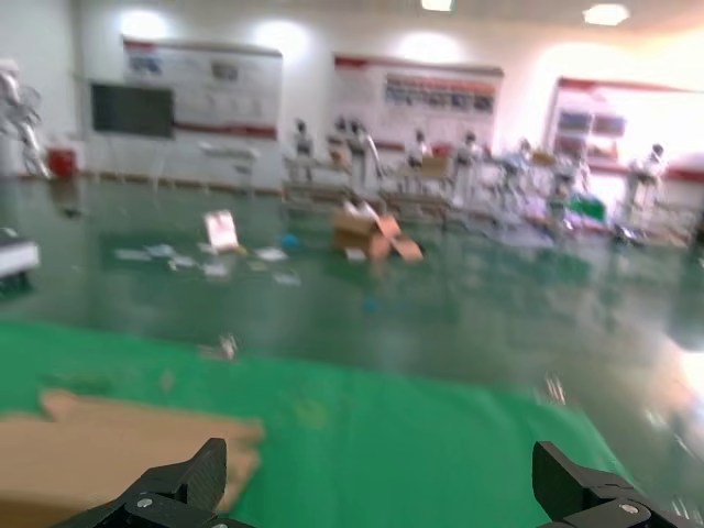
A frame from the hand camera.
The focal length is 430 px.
Question: Estimate how far from the lens pixel 277,437 is. Use m.
Answer: 0.57

Question: Compute the depth of pixel 132,464 in camera coordinates. Use m.
Answer: 0.47

Question: Tell me how far into the scene pixel 165,96 sits, measured from the camera. Use m.
Answer: 6.58

Question: What distance is pixel 656,102 from the camera at (m)?
Answer: 6.01

Question: What's the distance from my viewpoint to pixel 328,95 (m)?
Answer: 6.54

Question: Let me check the distance from pixel 656,102 to pixel 132,464. Use m.
Answer: 7.57

